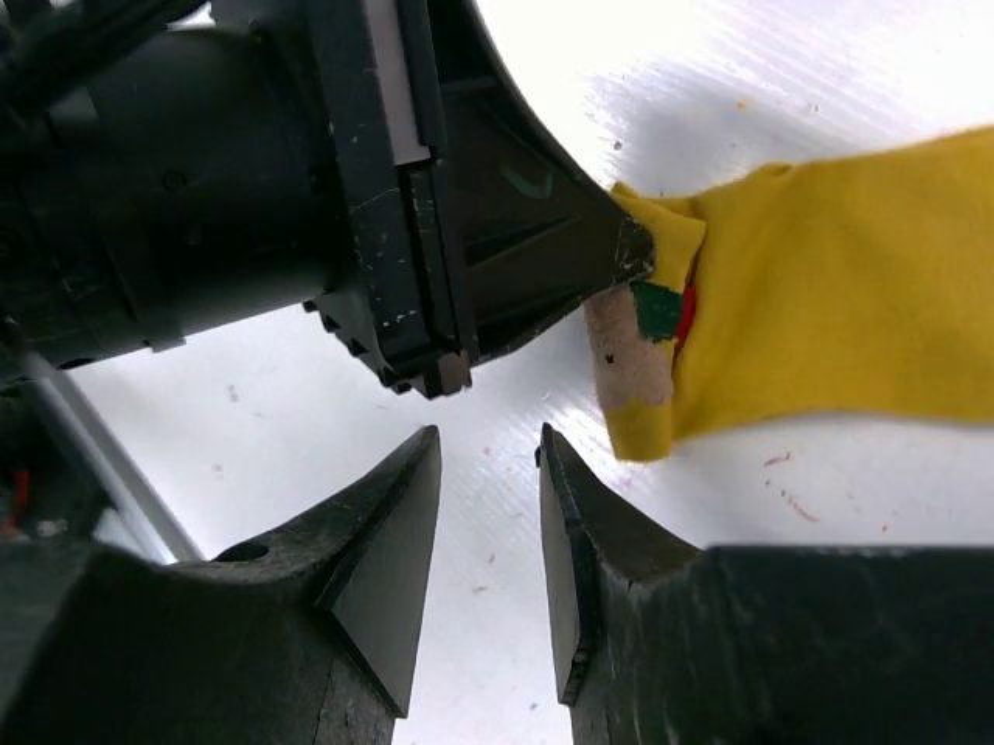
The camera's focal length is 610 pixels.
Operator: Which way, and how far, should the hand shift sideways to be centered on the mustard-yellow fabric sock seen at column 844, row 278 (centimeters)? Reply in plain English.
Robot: Compared with the fingertips, the mustard-yellow fabric sock seen at column 844, row 278 sits off to the side by 10.6 cm right.
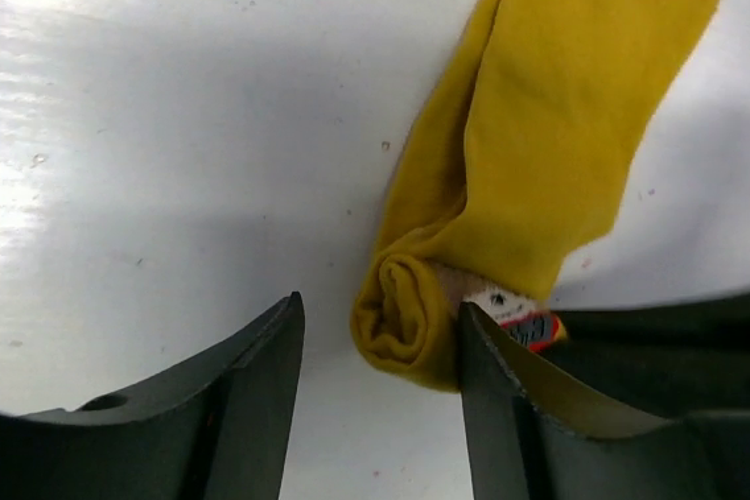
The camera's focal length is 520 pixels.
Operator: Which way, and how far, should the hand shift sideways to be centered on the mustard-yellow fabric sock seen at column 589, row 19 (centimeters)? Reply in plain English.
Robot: Compared with the fingertips, the mustard-yellow fabric sock seen at column 589, row 19 sits off to the side by 6.6 cm right.
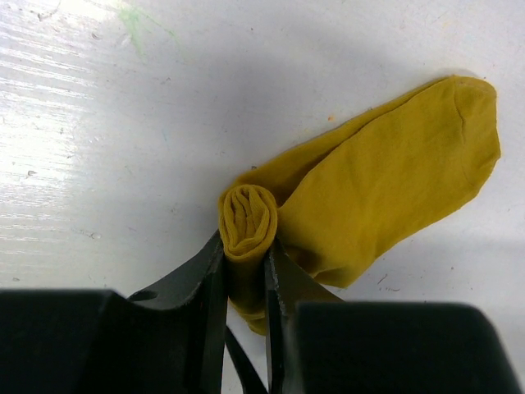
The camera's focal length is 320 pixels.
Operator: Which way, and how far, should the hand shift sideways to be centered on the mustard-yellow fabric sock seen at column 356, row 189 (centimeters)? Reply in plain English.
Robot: Compared with the fingertips, the mustard-yellow fabric sock seen at column 356, row 189 sits off to the side by 5.5 cm right.
